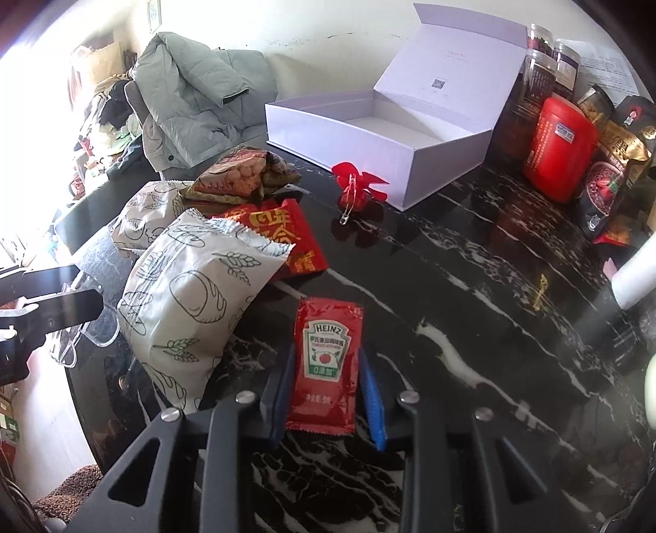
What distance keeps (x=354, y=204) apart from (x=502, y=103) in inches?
12.21

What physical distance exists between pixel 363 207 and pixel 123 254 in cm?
21.6

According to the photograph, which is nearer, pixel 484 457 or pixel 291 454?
pixel 484 457

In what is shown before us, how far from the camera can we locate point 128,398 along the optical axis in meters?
0.109

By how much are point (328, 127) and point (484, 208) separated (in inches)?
7.07

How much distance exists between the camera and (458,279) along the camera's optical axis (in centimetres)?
16.3

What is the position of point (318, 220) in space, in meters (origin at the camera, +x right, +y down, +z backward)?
(-0.006, -0.051, -0.200)

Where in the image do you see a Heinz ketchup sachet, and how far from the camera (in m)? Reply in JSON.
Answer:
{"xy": [325, 365], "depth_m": 0.119}

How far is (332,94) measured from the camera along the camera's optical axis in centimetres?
31.0

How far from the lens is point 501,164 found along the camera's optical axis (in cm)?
30.4

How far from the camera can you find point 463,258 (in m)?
0.175

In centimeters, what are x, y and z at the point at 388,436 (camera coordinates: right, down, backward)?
(1.8, 4.5, -6.3)

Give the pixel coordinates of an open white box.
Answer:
[385, 135]

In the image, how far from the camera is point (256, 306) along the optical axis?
151 mm

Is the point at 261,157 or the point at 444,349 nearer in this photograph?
the point at 444,349

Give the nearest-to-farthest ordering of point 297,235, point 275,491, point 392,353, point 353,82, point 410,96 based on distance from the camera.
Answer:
point 275,491 → point 392,353 → point 297,235 → point 410,96 → point 353,82

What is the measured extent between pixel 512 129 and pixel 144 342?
1.668 feet

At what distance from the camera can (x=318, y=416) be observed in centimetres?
10.7

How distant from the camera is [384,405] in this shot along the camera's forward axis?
7.4cm
